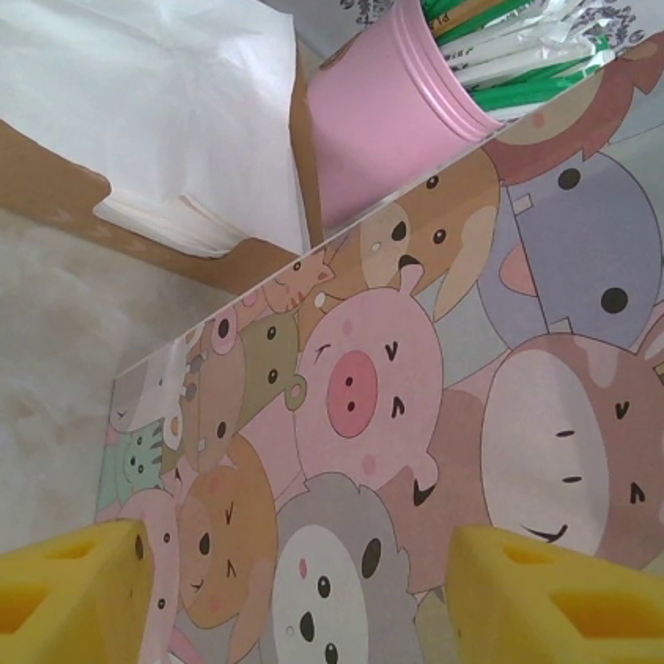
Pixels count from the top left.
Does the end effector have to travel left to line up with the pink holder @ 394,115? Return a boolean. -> False
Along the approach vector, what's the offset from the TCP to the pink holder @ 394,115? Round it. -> Looks like 35 centimeters.
